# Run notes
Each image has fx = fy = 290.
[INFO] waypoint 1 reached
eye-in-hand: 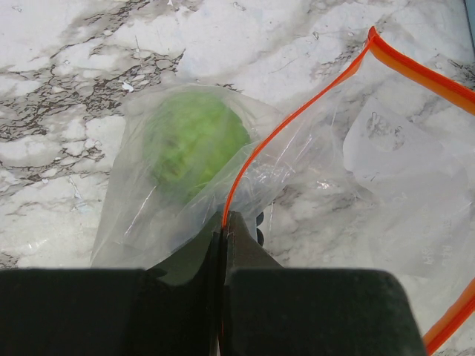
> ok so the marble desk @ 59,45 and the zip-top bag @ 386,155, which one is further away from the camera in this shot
The zip-top bag is more distant.
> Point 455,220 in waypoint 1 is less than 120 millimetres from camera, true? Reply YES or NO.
NO
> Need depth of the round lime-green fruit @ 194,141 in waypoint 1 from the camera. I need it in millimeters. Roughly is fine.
209 millimetres, roughly.
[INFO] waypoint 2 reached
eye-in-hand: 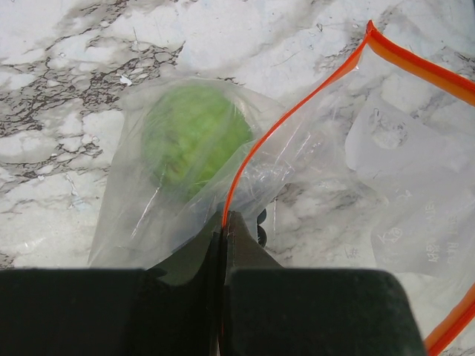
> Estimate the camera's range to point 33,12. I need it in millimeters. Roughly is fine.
I'd say 207 millimetres.
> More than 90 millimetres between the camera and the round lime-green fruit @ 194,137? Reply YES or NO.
YES
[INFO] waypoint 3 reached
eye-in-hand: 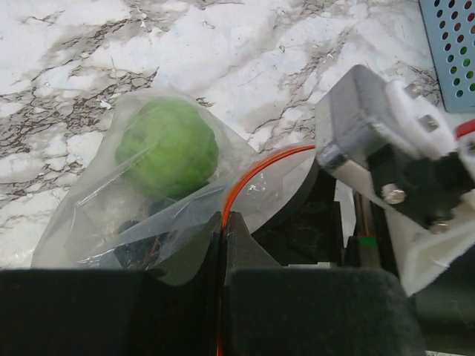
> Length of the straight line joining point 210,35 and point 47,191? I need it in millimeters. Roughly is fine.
roughly 201 millimetres
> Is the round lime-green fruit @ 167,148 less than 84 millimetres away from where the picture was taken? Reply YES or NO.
NO
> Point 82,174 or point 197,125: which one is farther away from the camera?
Looks like point 82,174.
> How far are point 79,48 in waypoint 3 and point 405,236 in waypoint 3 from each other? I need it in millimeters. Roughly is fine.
Estimated: 276 millimetres.
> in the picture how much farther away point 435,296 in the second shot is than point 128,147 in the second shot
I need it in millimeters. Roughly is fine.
Roughly 66 millimetres.
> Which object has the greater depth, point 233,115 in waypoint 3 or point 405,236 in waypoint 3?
That's point 233,115 in waypoint 3.
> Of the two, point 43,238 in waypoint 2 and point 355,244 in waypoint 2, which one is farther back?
Point 355,244 in waypoint 2 is further away.
